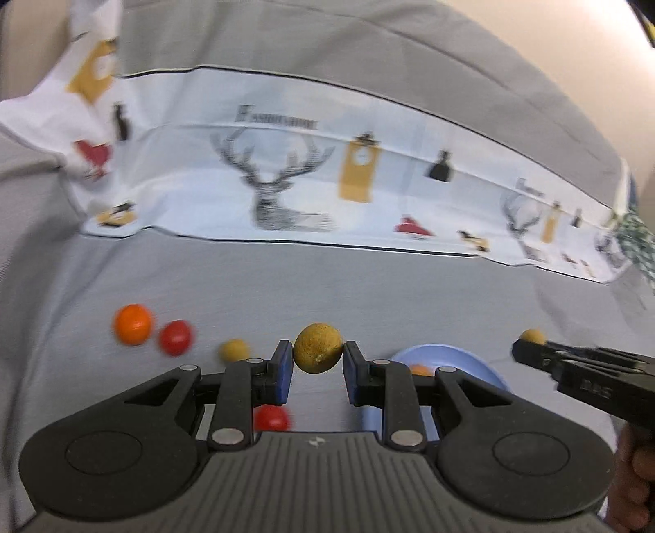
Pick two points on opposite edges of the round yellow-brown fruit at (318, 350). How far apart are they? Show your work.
Physical span: about 2.7 cm
Edge pixels: (318, 323), (318, 373)
Span in the image = 373 - 323 = 50 px
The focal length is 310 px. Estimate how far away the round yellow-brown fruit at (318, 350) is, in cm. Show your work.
Distance from the camera = focal length * physical span / span in the image = 310 * 2.7 / 50 = 16.7 cm
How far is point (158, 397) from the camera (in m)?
0.07
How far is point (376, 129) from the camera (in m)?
0.48
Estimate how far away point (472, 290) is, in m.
0.45
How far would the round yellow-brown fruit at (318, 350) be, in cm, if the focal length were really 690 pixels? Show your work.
Distance from the camera = focal length * physical span / span in the image = 690 * 2.7 / 50 = 37.3 cm
